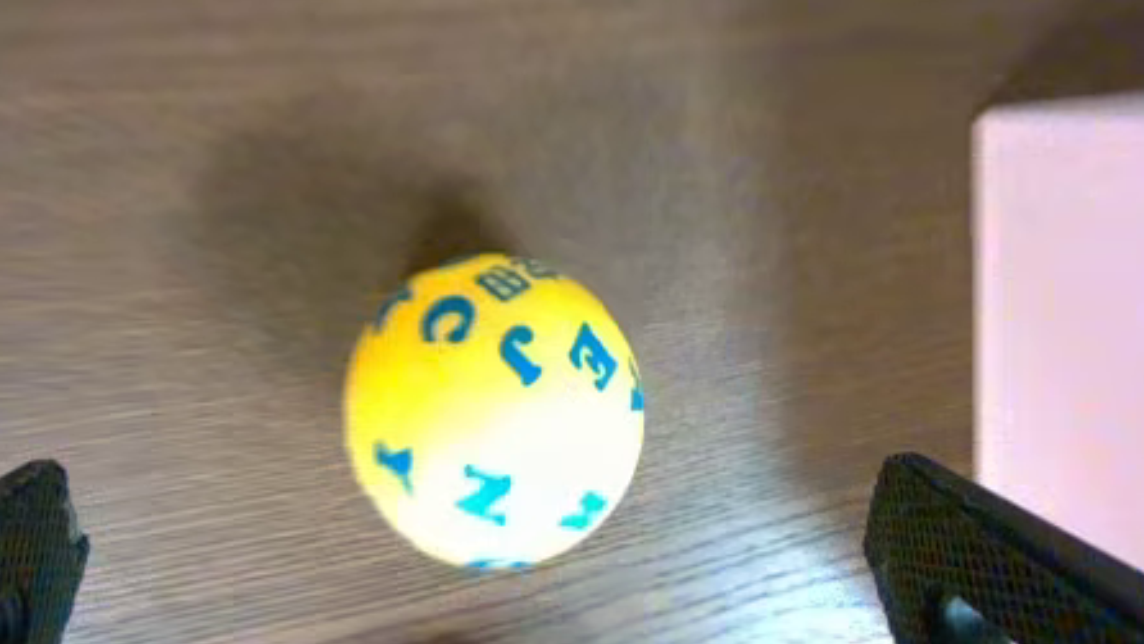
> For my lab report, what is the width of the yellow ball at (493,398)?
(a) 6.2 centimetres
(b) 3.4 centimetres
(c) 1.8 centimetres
(a) 6.2 centimetres
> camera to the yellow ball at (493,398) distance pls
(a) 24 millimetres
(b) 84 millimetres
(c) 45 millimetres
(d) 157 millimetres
(d) 157 millimetres
